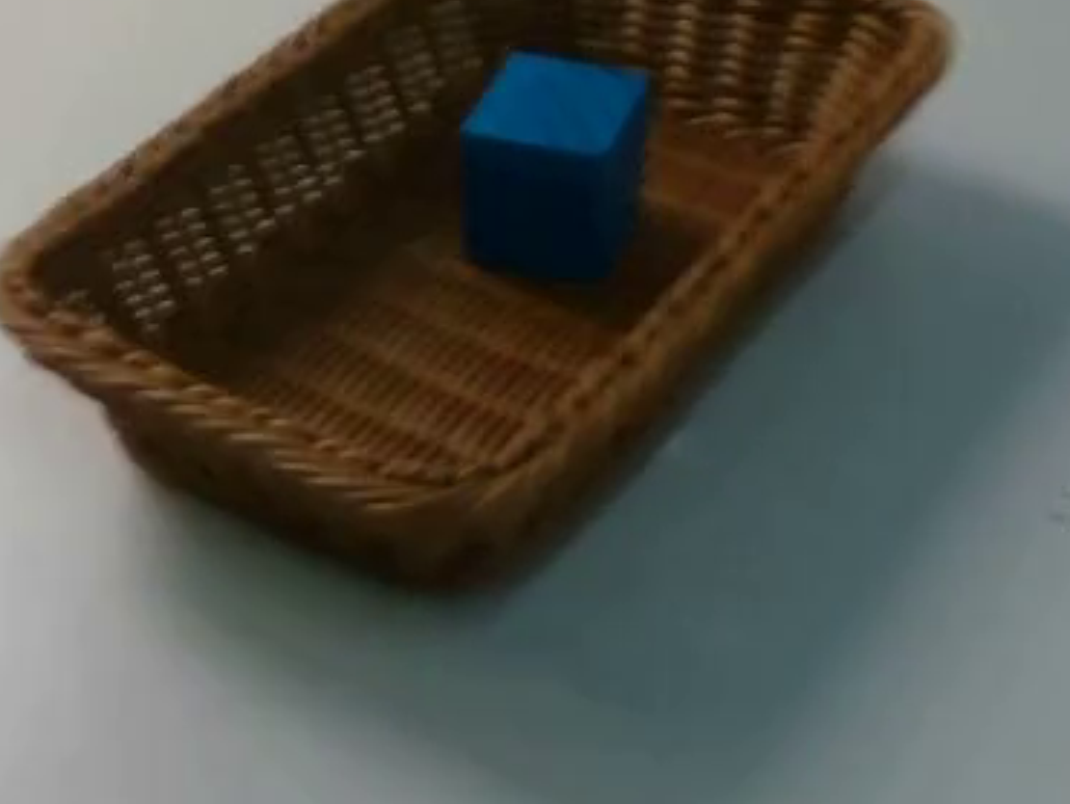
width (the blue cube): 2.4 inches
